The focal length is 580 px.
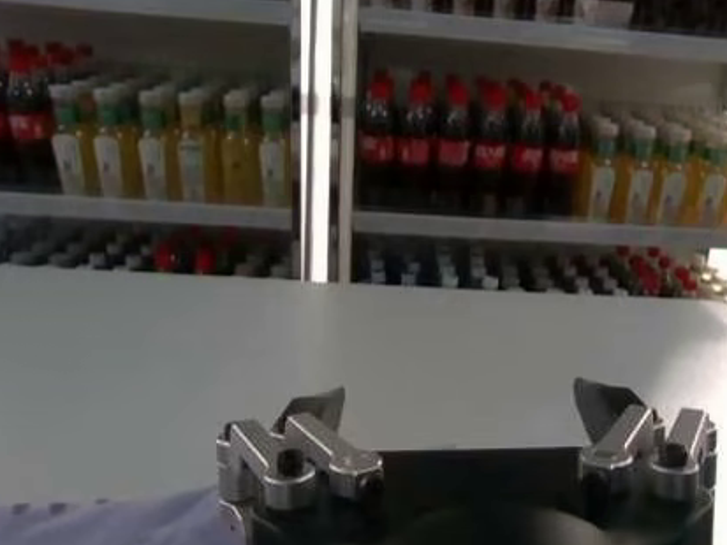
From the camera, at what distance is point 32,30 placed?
4.512ft

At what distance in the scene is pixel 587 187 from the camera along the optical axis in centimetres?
106.9

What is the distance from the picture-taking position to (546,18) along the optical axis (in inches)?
39.71

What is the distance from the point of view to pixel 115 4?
1.027 m

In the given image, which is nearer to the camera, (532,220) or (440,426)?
(440,426)

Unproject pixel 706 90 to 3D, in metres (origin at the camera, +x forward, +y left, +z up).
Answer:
(1.324, -0.855, 0.456)

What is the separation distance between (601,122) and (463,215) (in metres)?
0.319

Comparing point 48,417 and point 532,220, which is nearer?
point 48,417

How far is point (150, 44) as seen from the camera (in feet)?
4.473

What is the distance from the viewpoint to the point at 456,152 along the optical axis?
107.1 cm

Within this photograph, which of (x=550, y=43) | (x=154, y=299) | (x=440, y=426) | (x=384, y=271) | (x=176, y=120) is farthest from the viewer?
(x=384, y=271)

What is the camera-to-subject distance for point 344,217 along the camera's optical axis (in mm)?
1046

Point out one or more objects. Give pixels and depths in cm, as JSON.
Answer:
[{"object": "lavender cloth", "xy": [55, 540], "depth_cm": 29.0}]

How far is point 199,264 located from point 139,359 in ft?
2.496

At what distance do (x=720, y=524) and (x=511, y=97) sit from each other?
95.6 centimetres

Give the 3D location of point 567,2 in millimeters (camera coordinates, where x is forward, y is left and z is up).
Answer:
(1002, -372, 493)

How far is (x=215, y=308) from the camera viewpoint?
529 mm

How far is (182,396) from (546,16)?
933mm
